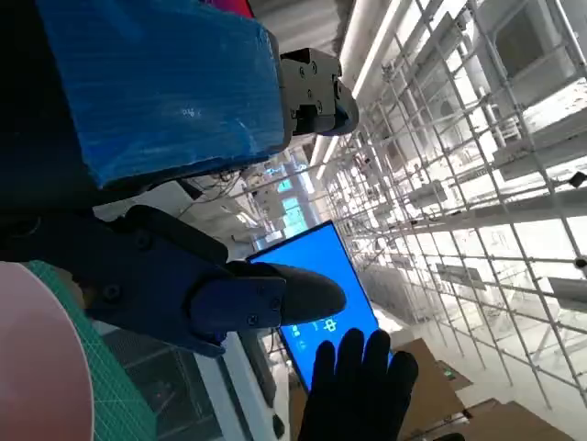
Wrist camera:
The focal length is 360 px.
The range from the camera to the spot at pixel [306, 352] is 126.5 cm.
The range from the camera to the spot at pixel [246, 368] is 109.6 cm.
The range from the camera to the spot at pixel [71, 371] is 30.5 cm.
The range from the camera to the spot at pixel [59, 390] is 29.8 cm.
The range from the camera to the spot at pixel [74, 347] is 31.0 cm.
The range from the camera to the spot at pixel [301, 349] is 126.6 cm.
The z-distance from the camera to the spot at pixel [52, 366] is 30.1 cm.
Going straight from the spot at pixel [59, 390] to the spot at pixel [301, 349] covers 104.0 cm.
